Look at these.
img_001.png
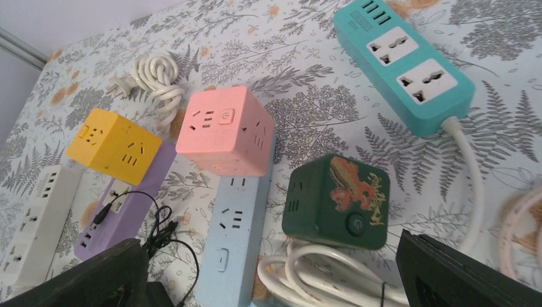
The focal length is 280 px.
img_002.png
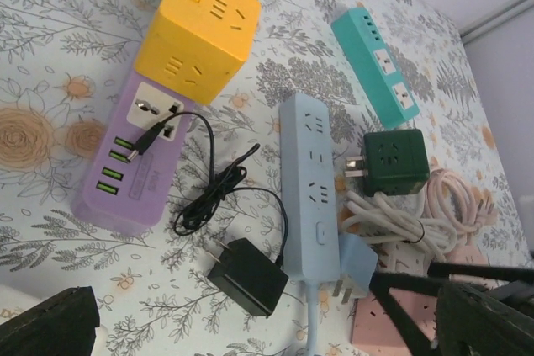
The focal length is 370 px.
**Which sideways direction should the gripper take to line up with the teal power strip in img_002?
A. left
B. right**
B

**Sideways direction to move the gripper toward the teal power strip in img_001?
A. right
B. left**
A

